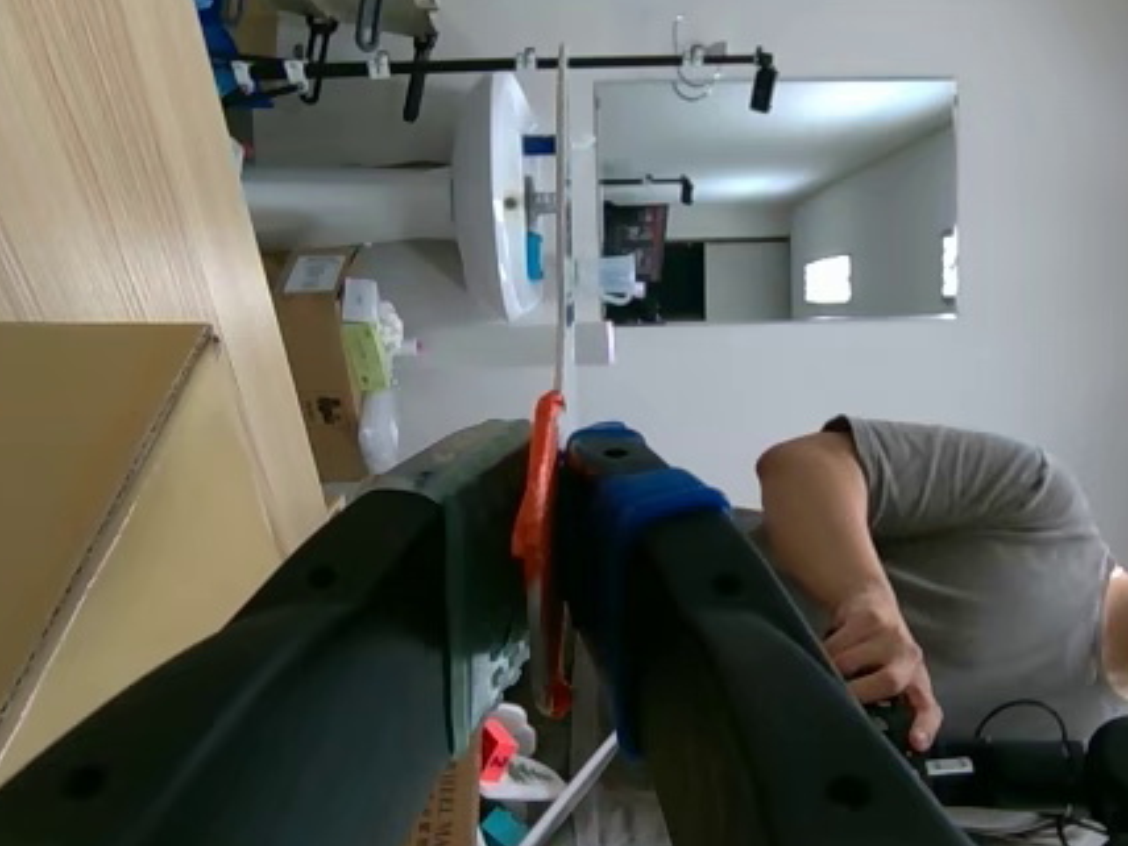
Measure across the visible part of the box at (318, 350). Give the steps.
True span ~ 49.1 cm
Edge pixels: (314, 249), (325, 480)
Apparent span = sqrt((325 - 314)**2 + (480 - 249)**2) = 231 px
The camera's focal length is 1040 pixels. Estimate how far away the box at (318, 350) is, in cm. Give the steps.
Distance = focal length * true span / apparent span = 1040 * 49.1 / 231 = 221.1 cm
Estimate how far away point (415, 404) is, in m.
2.36
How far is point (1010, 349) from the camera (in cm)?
249.9
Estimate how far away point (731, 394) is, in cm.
250.7
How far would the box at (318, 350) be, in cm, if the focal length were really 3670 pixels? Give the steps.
Distance = focal length * true span / apparent span = 3670 * 49.1 / 231 = 780.1 cm
